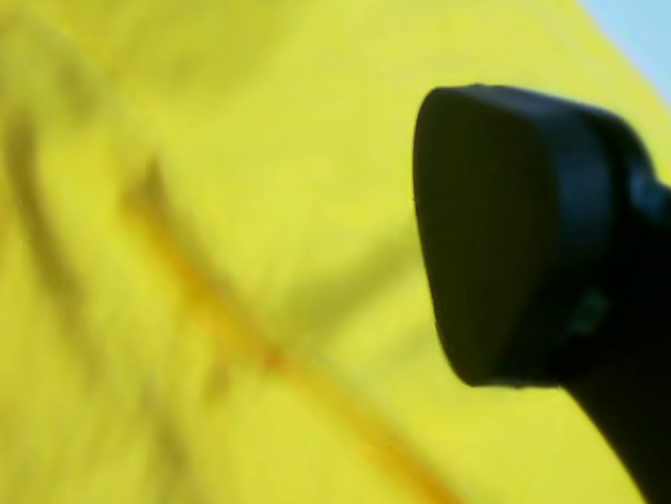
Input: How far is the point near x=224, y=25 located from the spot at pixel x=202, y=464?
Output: They're about 5.9 inches apart.
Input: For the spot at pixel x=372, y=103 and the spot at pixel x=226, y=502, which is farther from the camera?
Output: Looks like the spot at pixel x=372, y=103.
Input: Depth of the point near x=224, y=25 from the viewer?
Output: It's 9.8 inches away.
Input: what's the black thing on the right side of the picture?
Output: looks like a gripper finger
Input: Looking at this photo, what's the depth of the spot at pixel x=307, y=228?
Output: Around 10.0 inches.
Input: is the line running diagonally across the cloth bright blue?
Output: no, it's orange
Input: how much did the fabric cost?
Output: i can't tell its price from the photo.
